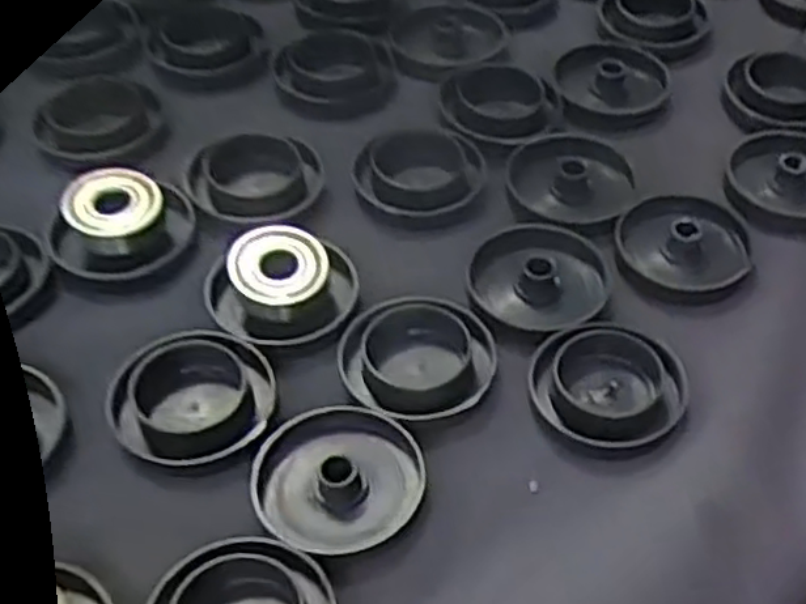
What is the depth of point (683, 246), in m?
0.22
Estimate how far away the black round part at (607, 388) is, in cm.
20.0
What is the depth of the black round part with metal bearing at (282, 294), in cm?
20.9
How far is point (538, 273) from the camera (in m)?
0.22
